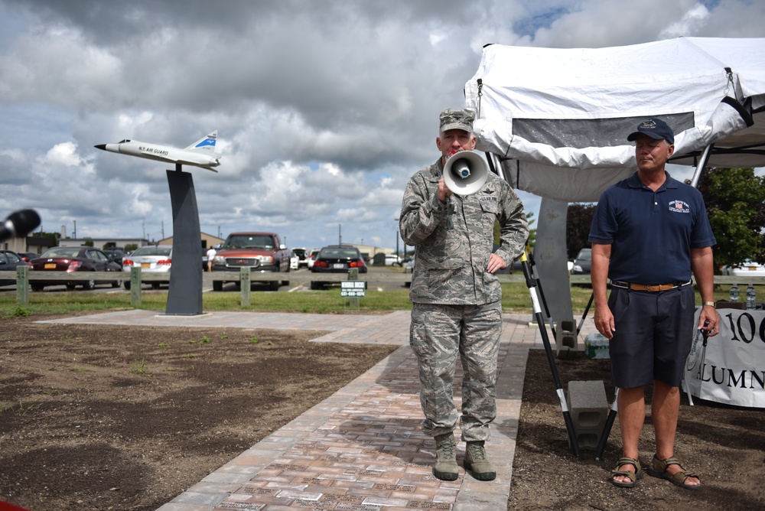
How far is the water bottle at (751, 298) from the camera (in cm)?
657.6
